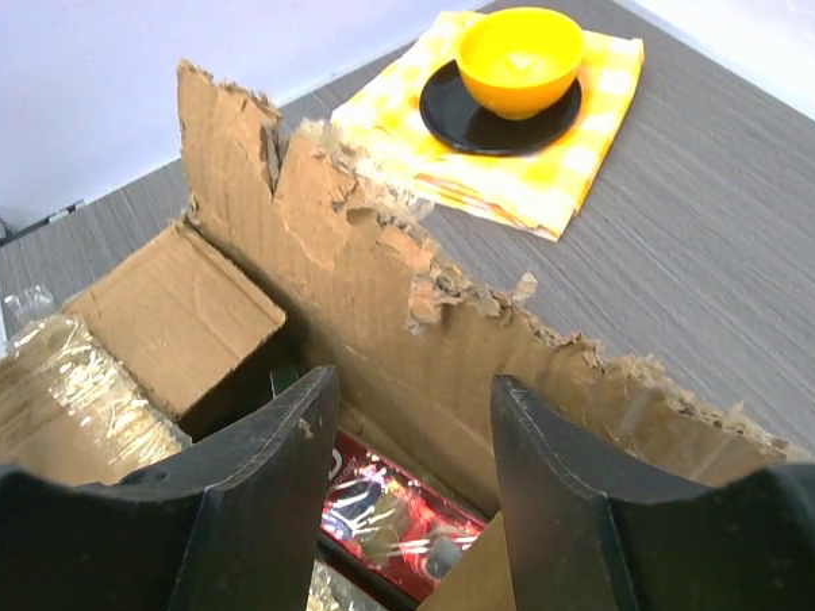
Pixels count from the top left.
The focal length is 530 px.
In the gripper's forward direction, the gap from the tips to the red foil pack measures 1.4 centimeters.
The lateral offset of the red foil pack from the gripper fingertips is 0.5 centimeters to the left.
